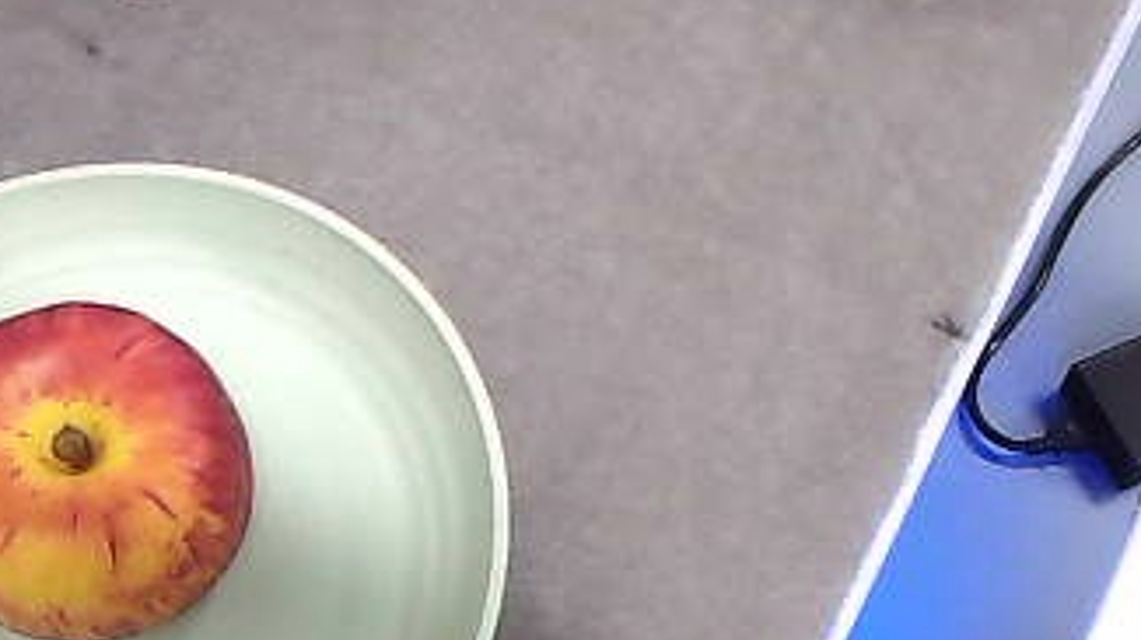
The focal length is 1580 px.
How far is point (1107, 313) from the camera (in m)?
1.157
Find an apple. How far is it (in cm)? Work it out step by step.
Location: (75, 445)
Edge pixels: (27, 312), (134, 630)
Size in the image = sqrt((134 - 27)^2 + (630 - 312)^2) = 336 px
Real size ≈ 7.5 cm
Distance = focal length * real size / size in the image = 1580 * 7.5 / 336 = 35.3 cm
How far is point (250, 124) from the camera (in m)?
0.434
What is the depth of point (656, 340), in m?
0.404
